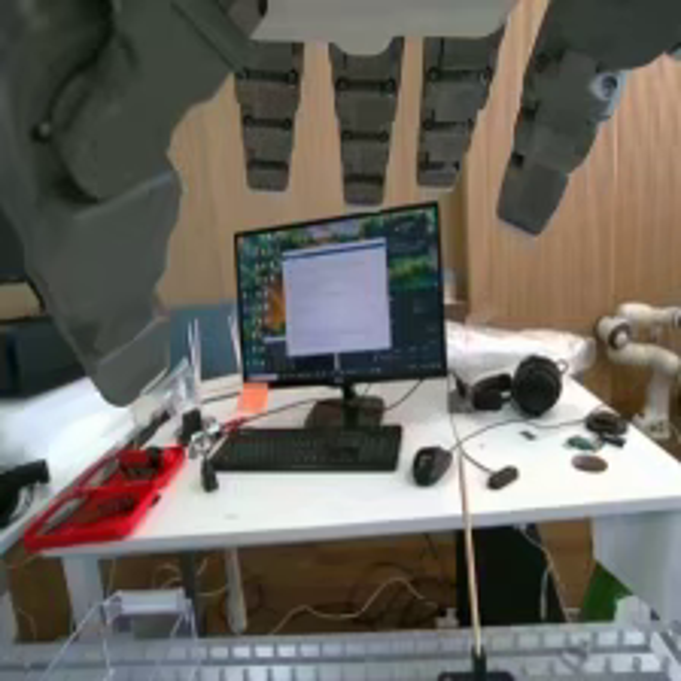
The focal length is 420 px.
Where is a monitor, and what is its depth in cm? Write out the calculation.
Position in the image: (342, 296)
Edge pixels: (242, 312), (438, 296)
Size in pixels = √((438 - 242)² + (312 - 296)²) = 197 px
Physical size ≈ 52.3 cm
Depth = focal length × physical size / size in pixels = 420 × 52.3 / 197 = 111.5 cm
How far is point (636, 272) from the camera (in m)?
2.523
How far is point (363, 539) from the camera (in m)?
1.961
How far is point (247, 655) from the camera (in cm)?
43.4
